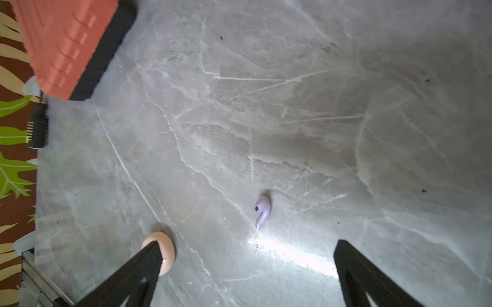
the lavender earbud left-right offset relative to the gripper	right by 0.017 meters
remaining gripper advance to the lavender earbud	0.063 meters
